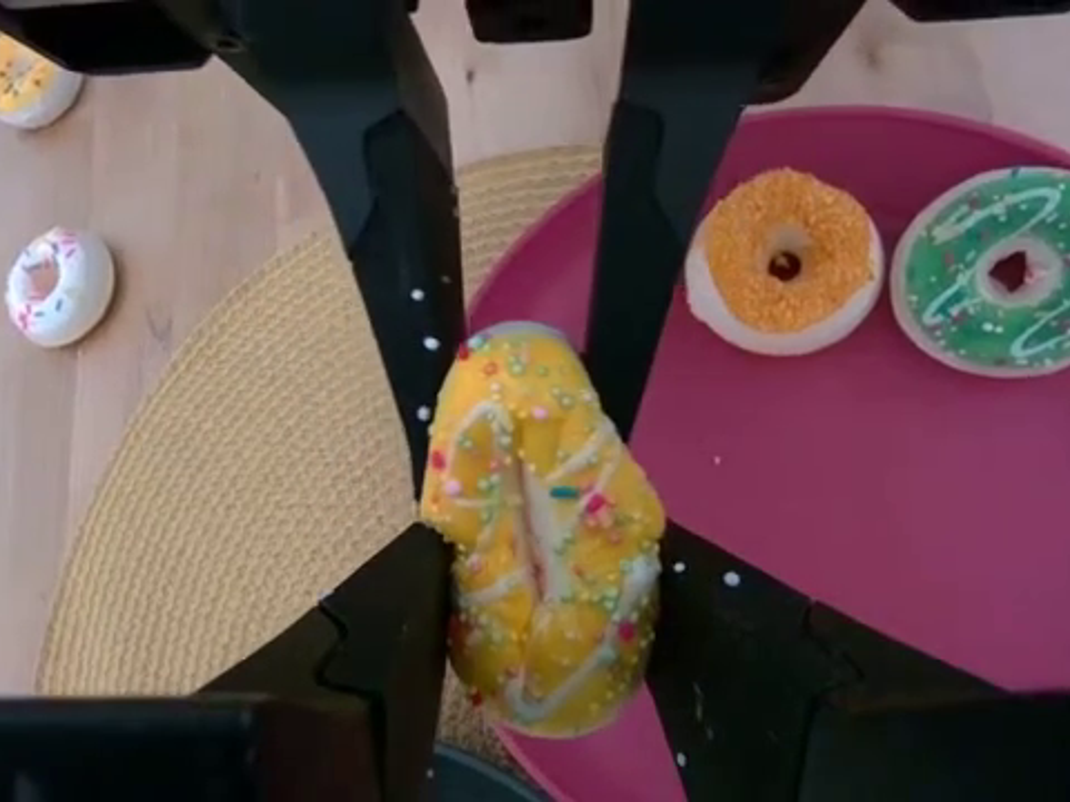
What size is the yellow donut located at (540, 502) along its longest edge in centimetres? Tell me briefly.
Tip to tip, the yellow donut located at (540, 502) measures about 5.2 cm.
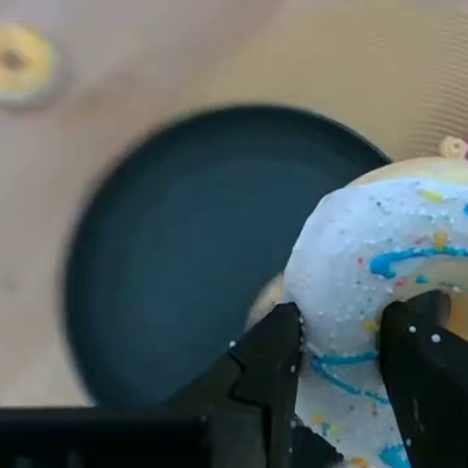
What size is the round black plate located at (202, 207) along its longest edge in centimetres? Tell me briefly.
Tip to tip, the round black plate located at (202, 207) measures about 17.3 cm.
